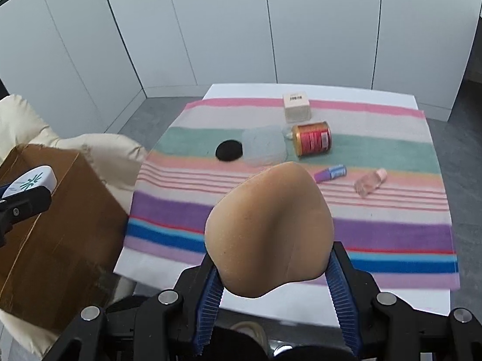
- Width of the beige makeup sponge seen at 267,225 please. No need to be exact.
- About 5 cm.
- Depth reading at the beige makeup sponge seen at 267,225? No need to be exact.
- About 10 cm.
- Based on this photo, what's the distance between the box seen at 51,234 and the beige makeup sponge seen at 267,225? No need to be exact.
- About 39 cm.
